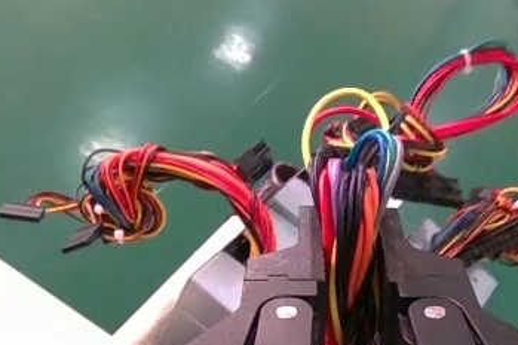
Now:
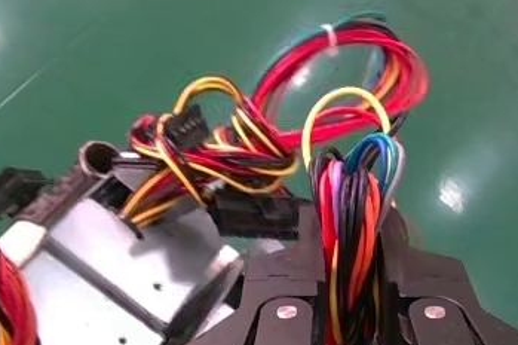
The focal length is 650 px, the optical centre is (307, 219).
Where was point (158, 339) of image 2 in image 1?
hidden
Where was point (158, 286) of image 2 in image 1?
hidden
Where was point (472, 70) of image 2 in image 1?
out of view
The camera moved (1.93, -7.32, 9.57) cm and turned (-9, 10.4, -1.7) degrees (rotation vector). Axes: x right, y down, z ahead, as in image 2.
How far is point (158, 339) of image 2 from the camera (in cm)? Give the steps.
Match in image 1: hidden, so can't triangulate
Estimated depth ≈ 27.8 cm
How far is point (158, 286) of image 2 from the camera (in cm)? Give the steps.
Match in image 1: hidden, so can't triangulate
Estimated depth ≈ 29.1 cm
